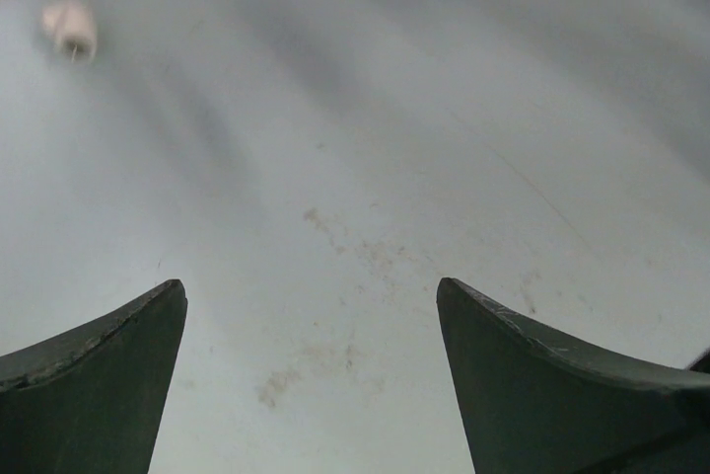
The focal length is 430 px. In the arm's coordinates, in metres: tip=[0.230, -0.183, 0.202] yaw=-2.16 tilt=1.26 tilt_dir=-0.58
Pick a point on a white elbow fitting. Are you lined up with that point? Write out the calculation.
White elbow fitting: pixel (70, 28)
Spot straight below the gripper: (325, 353)
Gap right in the image: about -0.251 m
Gap up in the image: about 0.314 m
Image right, in the arm's axes = (cos(yaw), sin(yaw)) = (cos(-2.16), sin(-2.16)) = (-0.556, -0.831)
Image up, in the arm's axes = (-sin(yaw), cos(yaw)) = (0.831, -0.556)
Move = gap right * image right + gap up * image up = -0.251 * (-0.556, -0.831) + 0.314 * (0.831, -0.556) = (0.400, 0.034) m
New position = tip + move = (0.230, -0.183) + (0.400, 0.034) = (0.630, -0.149) m
Distance to move = sqrt(0.400^2 + 0.034^2) = 0.401 m
Lined up (within 0.02 m)? 0.401 >= 0.02, so no
